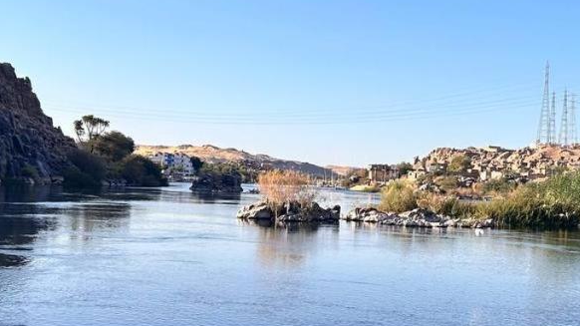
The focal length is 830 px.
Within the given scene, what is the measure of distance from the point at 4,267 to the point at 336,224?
23717mm

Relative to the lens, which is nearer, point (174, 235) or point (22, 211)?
point (174, 235)

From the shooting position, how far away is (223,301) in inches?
638

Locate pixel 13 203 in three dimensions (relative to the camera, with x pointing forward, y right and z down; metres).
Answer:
(52.81, -17.63, 2.63)

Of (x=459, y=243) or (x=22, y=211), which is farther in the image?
(x=22, y=211)

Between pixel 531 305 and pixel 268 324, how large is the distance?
6178 mm

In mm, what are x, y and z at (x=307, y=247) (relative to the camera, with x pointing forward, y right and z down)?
(28874, 615, 2983)

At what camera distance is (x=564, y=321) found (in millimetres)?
15244

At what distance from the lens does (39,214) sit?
41959mm

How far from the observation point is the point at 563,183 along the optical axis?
148 feet

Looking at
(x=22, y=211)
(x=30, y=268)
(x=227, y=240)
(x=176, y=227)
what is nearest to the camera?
(x=30, y=268)

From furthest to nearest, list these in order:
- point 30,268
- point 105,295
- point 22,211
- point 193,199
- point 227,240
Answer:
point 193,199, point 22,211, point 227,240, point 30,268, point 105,295

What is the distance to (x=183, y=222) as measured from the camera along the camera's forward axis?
134 feet

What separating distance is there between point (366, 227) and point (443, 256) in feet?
45.5

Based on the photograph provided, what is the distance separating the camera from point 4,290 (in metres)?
16.6

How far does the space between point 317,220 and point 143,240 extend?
48.5 feet

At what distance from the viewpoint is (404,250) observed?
2858 cm

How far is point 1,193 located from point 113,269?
168 ft

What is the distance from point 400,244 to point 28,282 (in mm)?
16541

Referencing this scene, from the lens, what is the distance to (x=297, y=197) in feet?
144

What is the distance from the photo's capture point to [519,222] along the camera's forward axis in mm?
42491

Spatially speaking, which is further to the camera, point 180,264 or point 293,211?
point 293,211

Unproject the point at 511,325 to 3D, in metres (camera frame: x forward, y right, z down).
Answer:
(14.68, 3.98, 2.92)
